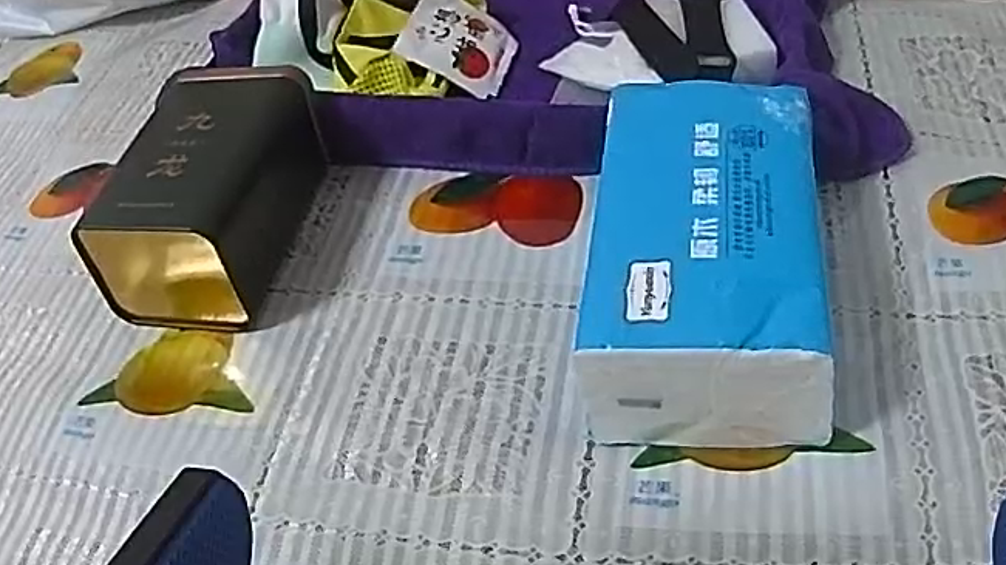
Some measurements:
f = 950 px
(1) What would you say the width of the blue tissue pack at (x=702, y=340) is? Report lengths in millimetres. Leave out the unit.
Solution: 84
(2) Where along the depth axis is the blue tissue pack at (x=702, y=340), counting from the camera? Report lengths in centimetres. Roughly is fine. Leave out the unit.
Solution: 31
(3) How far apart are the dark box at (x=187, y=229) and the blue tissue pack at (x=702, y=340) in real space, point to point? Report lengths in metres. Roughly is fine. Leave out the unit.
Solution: 0.21
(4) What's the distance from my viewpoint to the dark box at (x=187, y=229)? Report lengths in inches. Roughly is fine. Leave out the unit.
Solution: 14
